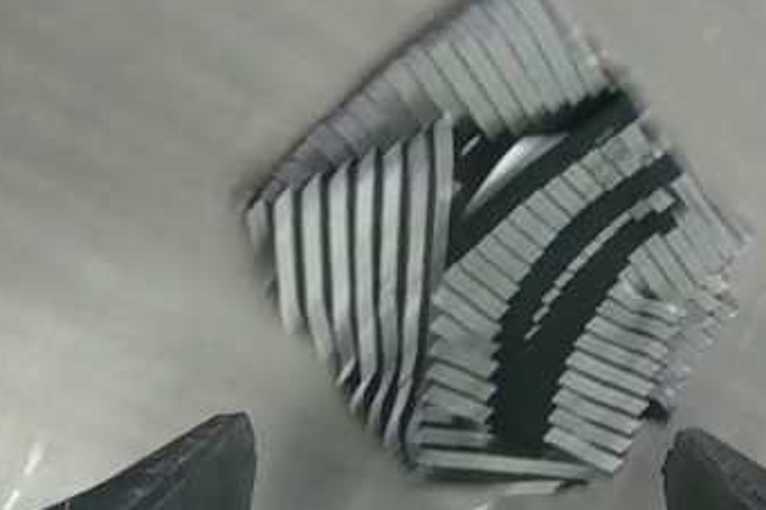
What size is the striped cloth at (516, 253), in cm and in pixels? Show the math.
Actual size ≈ 17.2 cm
Endpoints: (349, 394), (657, 136)
Size in the image = sqrt((657 - 349)^2 + (394 - 136)^2) = 402 px
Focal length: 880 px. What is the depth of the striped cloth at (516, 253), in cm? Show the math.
Distance = focal length * actual size / size in the image = 880 * 17.2 / 402 = 37.7 cm
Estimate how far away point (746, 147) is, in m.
0.45
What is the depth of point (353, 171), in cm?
32.3
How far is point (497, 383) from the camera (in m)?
0.37
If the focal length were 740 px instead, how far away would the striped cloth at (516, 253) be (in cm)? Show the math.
Distance = focal length * actual size / size in the image = 740 * 17.2 / 402 = 31.7 cm
